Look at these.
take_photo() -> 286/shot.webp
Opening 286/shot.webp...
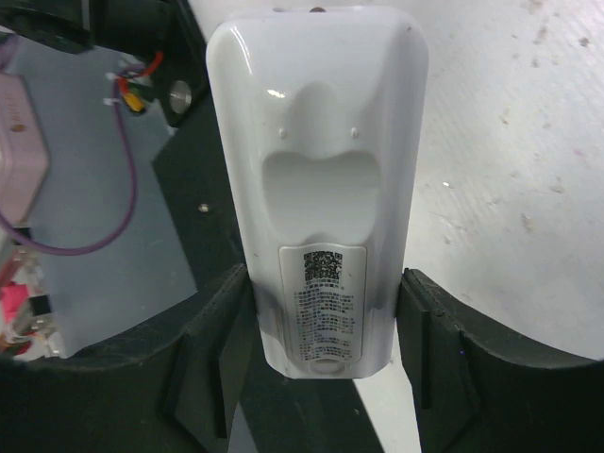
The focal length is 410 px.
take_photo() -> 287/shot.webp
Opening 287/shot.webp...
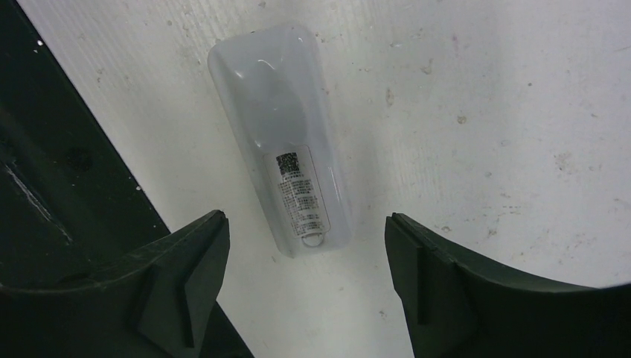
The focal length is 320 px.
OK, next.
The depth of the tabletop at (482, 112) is 181 millimeters.
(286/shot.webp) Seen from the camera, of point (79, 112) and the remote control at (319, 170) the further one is point (79, 112).
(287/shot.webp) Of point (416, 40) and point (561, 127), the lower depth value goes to point (416, 40).
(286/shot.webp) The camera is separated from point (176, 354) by 77 millimeters.
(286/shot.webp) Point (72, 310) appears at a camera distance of 613 millimeters.
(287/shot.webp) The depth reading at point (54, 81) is 165 millimeters.
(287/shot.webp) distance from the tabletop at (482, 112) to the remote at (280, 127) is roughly 115 millimeters
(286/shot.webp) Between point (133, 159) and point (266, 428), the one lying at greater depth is point (133, 159).
